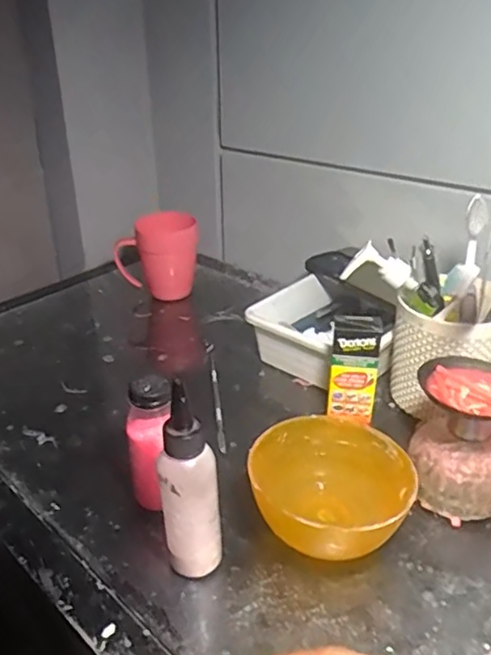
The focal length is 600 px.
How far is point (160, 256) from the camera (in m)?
0.73
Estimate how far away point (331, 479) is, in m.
0.40
